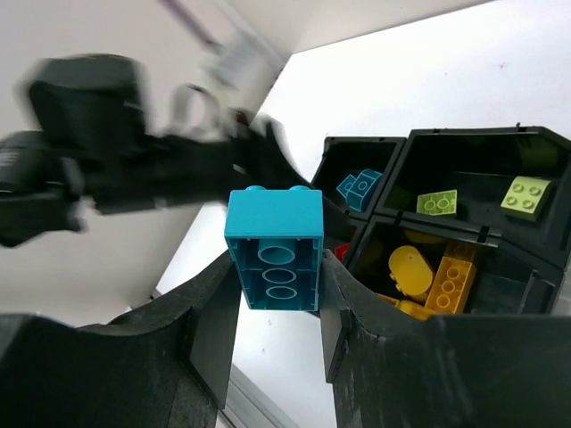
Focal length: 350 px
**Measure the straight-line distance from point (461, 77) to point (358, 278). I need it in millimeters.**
Around 357 millimeters.

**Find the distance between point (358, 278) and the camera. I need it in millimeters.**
Roughly 392 millimeters.

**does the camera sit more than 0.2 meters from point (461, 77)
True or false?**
true

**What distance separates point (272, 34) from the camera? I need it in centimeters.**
91.4 centimeters or so.

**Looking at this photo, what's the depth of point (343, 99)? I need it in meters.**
I'd say 0.689 meters.

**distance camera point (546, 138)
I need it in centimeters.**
33.0 centimeters.

